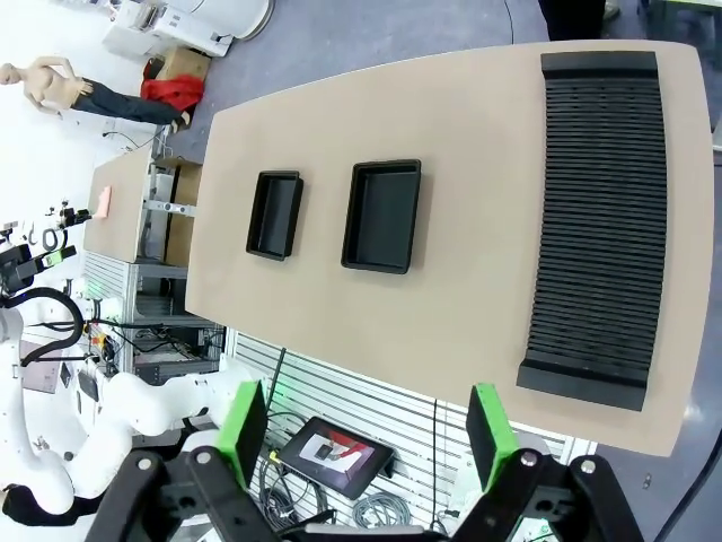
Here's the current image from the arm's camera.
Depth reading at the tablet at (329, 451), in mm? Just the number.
858
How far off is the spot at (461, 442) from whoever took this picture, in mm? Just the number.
732
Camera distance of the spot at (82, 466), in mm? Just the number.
727
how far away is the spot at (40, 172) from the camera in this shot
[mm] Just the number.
2477
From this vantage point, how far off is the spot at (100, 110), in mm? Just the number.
2431
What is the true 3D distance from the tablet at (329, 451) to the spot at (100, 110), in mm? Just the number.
2994
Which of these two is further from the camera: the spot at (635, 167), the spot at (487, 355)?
spot at (487, 355)
